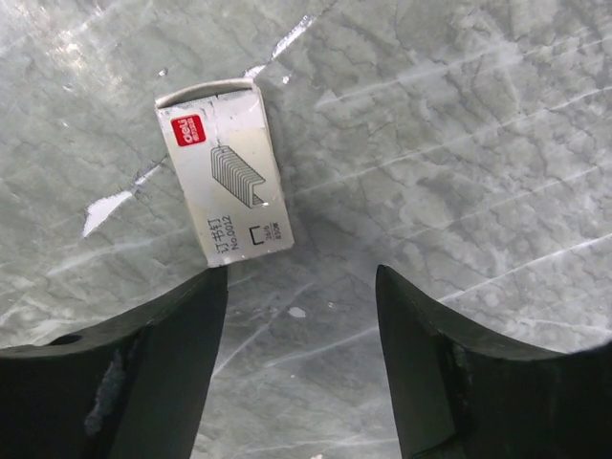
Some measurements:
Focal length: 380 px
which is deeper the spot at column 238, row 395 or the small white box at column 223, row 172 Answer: The spot at column 238, row 395.
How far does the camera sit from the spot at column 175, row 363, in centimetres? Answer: Roughly 9.7cm.
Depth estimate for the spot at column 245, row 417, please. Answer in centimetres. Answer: Roughly 18.9cm.
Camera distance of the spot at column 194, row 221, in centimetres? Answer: Roughly 12.8cm.
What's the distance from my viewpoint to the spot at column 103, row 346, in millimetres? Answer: Roughly 70mm.
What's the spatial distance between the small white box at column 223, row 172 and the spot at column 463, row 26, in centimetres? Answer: Roughly 9.7cm.
